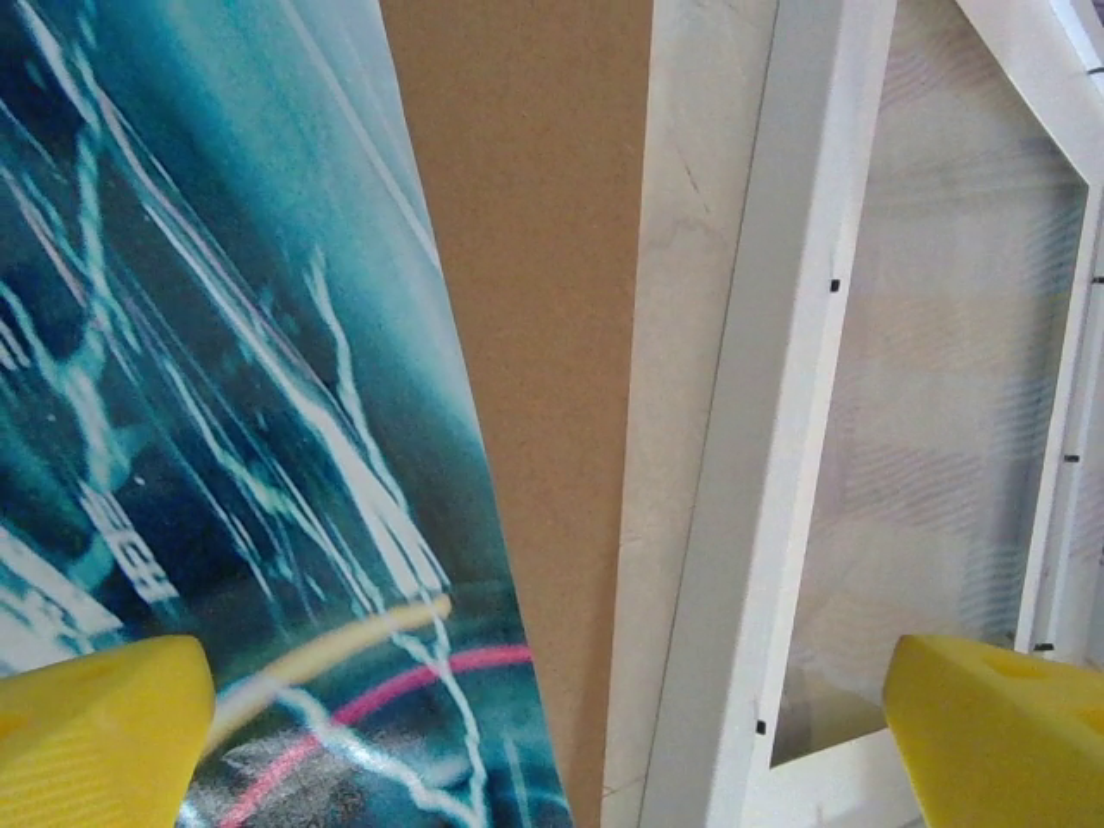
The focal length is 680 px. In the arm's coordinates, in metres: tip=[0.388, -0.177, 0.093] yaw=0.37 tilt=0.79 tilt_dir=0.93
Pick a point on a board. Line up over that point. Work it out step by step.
Board: at (537, 311)
Spot straight below the gripper: (336, 564)
Error right in the image ≈ 0.055 m
Error up in the image ≈ 0.057 m
Image right, in the arm's axes = (cos(yaw), sin(yaw)) = (cos(0.37), sin(0.37)) = (0.932, 0.362)
Image up, in the arm's axes = (-sin(yaw), cos(yaw)) = (-0.362, 0.932)
Move = error right × image right + error up × image up = 0.055 × (0.932, 0.362) + 0.057 × (-0.362, 0.932) = (0.031, 0.073) m
New position = tip + move = (0.388, -0.177) + (0.031, 0.073) = (0.419, -0.104) m
Length of the move = √(0.031² + 0.073²) = 0.079 m
Lined up already (within 0.02 m)? 0.079 ≥ 0.02, so no
